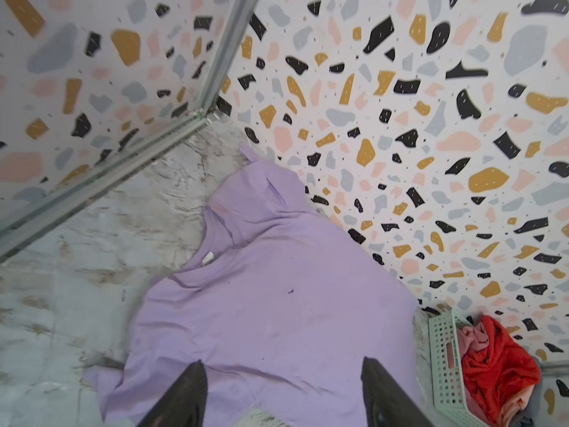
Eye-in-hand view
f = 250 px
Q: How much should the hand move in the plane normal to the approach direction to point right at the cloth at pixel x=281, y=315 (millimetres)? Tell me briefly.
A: Shift 4 mm to the left and 271 mm down.
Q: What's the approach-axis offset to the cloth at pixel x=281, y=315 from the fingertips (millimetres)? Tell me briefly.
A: The cloth at pixel x=281, y=315 is 313 mm ahead.
